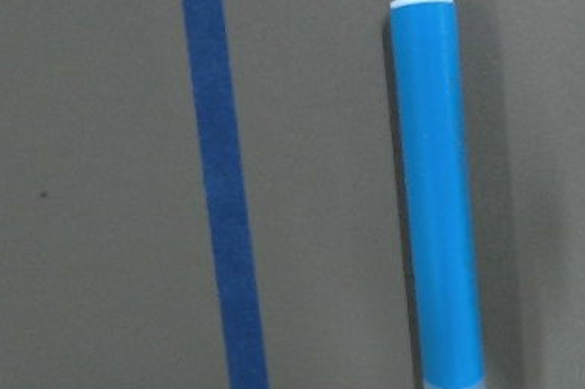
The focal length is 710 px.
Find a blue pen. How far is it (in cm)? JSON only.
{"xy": [423, 9], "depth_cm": 16.1}
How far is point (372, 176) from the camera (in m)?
0.178
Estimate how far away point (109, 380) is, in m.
0.182
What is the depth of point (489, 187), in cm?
17.8
